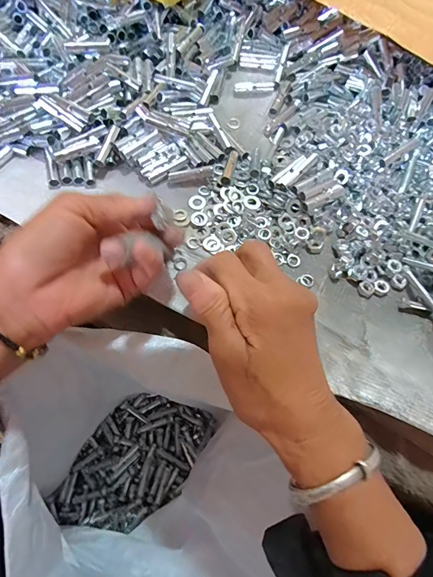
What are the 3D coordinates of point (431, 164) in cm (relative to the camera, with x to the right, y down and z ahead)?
(21.5, -12.4, 35.1)

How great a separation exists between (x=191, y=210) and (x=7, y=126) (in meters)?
0.182

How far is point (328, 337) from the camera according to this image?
286 mm

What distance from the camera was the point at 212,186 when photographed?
0.333 metres

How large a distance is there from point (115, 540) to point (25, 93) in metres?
0.505

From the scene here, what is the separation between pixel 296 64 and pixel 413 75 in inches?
4.85

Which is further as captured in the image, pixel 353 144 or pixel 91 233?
pixel 353 144

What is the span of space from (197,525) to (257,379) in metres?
0.286

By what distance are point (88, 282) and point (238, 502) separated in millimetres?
281

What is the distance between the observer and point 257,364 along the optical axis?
19.4cm

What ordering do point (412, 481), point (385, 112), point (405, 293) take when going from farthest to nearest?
point (385, 112) > point (405, 293) > point (412, 481)

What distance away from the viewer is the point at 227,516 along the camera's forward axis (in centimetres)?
36.4

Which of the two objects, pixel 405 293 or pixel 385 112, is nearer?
pixel 405 293

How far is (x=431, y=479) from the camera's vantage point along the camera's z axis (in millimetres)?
273

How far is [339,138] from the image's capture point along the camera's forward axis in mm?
347

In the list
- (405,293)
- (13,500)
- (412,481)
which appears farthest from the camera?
(405,293)

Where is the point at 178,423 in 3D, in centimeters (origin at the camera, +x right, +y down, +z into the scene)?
(-6.0, 21.3, 55.4)

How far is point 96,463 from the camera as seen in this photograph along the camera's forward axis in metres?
0.519

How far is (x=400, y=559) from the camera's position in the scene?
0.181m

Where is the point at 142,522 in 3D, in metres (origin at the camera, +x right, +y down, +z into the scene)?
(-0.095, 0.303, 0.455)

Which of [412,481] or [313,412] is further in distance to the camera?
[412,481]

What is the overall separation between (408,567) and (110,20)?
0.513 meters

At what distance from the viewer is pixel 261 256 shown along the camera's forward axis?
231 mm
